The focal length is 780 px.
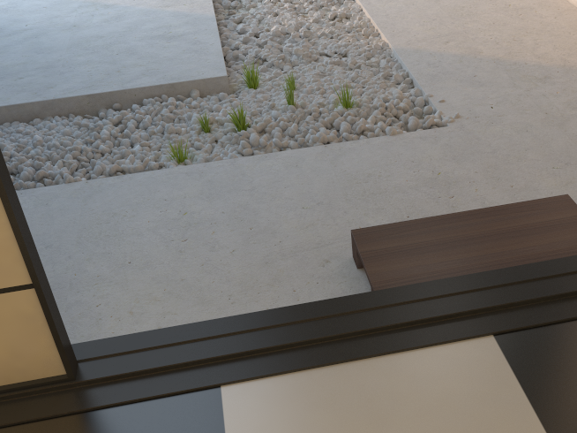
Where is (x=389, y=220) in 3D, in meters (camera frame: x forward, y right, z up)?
(2.57, 0.34, -0.01)

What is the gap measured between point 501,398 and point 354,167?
54.5 inches

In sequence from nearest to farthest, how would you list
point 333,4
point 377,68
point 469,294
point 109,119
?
point 469,294
point 109,119
point 377,68
point 333,4

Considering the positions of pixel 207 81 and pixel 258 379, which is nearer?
pixel 258 379

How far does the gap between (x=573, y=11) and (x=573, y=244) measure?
2.36 meters

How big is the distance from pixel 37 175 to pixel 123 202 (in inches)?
17.3

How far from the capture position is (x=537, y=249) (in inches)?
85.6

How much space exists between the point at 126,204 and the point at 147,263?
41 centimetres

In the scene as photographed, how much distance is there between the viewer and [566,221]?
2.28 meters

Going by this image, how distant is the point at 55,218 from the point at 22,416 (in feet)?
3.71

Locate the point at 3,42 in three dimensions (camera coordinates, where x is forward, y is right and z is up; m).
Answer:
(4.31, -1.49, 0.91)

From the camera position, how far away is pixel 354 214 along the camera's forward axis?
263 cm

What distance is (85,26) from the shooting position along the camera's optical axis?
4434 millimetres

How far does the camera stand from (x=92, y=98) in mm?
3608

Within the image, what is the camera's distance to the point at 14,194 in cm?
164

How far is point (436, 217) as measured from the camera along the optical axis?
7.78 ft

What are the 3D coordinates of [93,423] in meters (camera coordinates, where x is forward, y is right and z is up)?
(1.75, -0.43, -0.46)

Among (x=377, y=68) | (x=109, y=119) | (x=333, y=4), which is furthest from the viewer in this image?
(x=333, y=4)

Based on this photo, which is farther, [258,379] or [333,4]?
[333,4]

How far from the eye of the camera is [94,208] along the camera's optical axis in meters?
2.84

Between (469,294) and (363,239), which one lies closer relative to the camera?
(469,294)

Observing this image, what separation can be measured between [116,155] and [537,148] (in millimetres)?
1653

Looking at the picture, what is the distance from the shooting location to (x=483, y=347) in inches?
71.3
